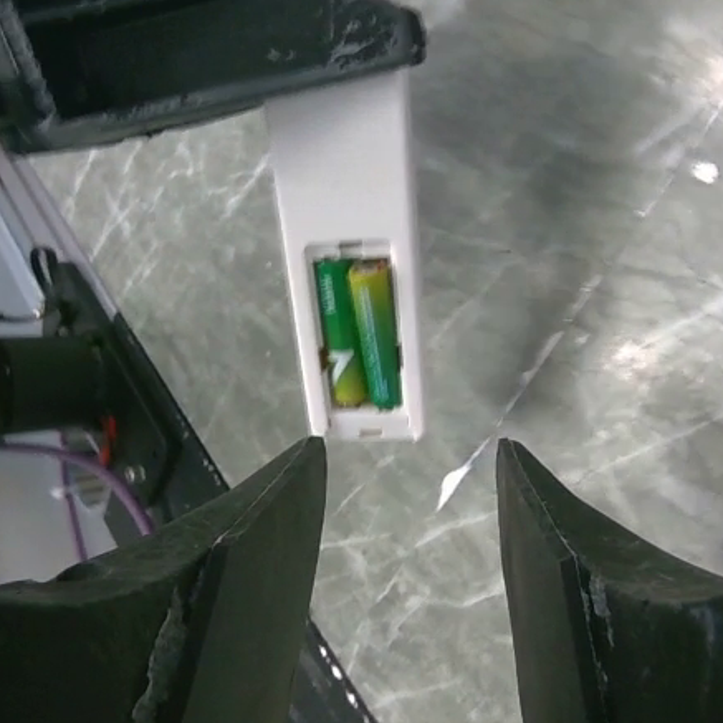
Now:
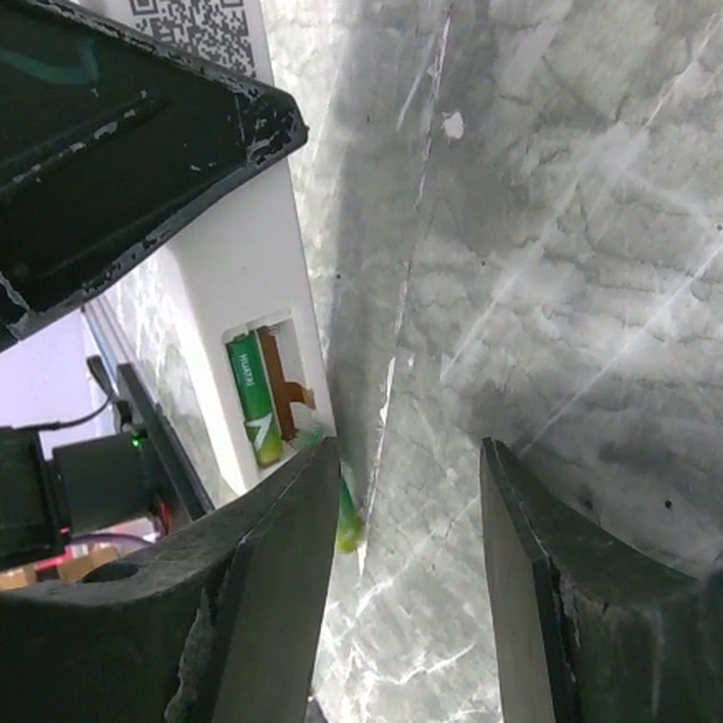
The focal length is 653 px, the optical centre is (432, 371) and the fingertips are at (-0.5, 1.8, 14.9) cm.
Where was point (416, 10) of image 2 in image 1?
[691, 73]
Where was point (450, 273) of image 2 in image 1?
[659, 280]
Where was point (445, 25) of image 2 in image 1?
out of view
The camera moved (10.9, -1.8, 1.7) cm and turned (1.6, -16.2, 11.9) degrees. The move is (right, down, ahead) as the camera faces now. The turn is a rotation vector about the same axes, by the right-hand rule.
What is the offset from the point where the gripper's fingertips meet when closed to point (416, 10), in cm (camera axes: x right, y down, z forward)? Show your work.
Match in image 1: (691, 73)
Lens distortion: small
Without the rotation = (691, 73) rotated by (-1.6, 16.2, -11.9) degrees = (850, -24)
Disparity in x = 850 - 416 = 434 px
Pixels from centre = 850 - 432 = 418 px
Depth = (focal length * move right - pixels from centre * move ahead) / disparity = (653 * 10.9 - 418 * 1.7) / 434 = (7117.7 - 710.6) / 434 = 6407.1 / 434 = 14.8 cm
Right of the camera = (x - centre x) * depth / focal length = (416 - 432) * 14.8 / 653 = -0.4 cm
Down from the camera = (y - centre y) * depth / focal length = (10 - 371) * 14.8 / 653 = -8.2 cm
Offset = (right, down, depth) - fingertips = (-0.4, -8.2, 14.8) - (-0.5, 1.8, 14.9) = (0.1, -10.0, -0.1) cm
Between the fingers? no
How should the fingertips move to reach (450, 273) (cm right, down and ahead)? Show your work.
Match in image 1: (659, 280)
Lens distortion: small
Without the rotation = (659, 280) rotated by (-1.6, 16.2, -11.9) degrees = (865, 214)
Disparity in x = 865 - 450 = 415 px
Pixels from centre = 865 - 432 = 433 px
Depth = (focal length * move right - pixels from centre * move ahead) / disparity = (653 * 10.9 - 433 * 1.7) / 415 = (7117.7 - 736.1) / 415 = 6381.6 / 415 = 15.4 cm
Right of the camera = (x - centre x) * depth / focal length = (450 - 432) * 15.4 / 653 = 0.4 cm
Down from the camera = (y - centre y) * depth / focal length = (273 - 371) * 15.4 / 653 = -2.3 cm
Offset = (right, down, depth) - fingertips = (0.4, -2.3, 15.4) - (-0.5, 1.8, 14.9) = (0.9, -4.1, 0.5) cm
Between the fingers? no
